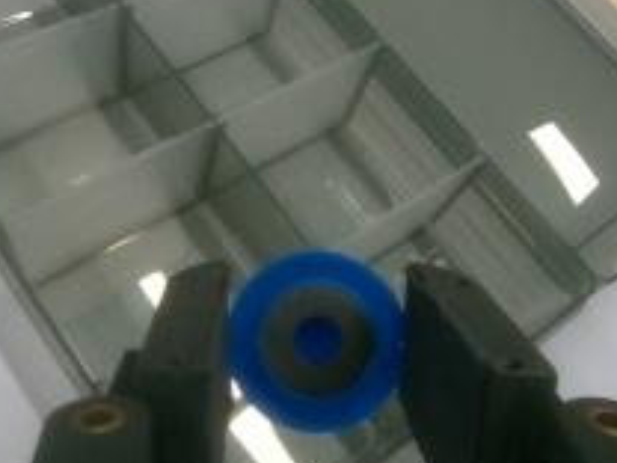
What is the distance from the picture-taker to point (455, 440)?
0.076m

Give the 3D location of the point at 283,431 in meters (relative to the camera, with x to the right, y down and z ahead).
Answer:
(-0.007, 0.058, 0.183)

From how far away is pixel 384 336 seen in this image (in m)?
0.091

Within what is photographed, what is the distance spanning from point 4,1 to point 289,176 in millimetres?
114

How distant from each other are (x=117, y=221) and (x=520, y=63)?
17.9 centimetres

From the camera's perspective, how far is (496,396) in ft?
0.227

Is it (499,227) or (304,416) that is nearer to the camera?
(304,416)

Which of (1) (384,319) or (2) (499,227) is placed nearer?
(1) (384,319)

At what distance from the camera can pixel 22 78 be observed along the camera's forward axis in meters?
0.183

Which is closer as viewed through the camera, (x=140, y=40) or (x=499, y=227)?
(x=140, y=40)

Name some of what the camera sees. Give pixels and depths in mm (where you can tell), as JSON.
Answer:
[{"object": "box", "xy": [223, 167], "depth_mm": 183}, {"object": "small blue ring", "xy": [312, 342]}]

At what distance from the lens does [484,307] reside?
8.4cm

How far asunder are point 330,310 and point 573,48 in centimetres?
23.9

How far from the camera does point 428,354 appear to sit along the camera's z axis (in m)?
0.085

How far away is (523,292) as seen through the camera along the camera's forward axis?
21.3cm

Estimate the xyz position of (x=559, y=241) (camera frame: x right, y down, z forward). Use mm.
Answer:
(70, 3, 187)

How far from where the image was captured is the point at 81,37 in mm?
185
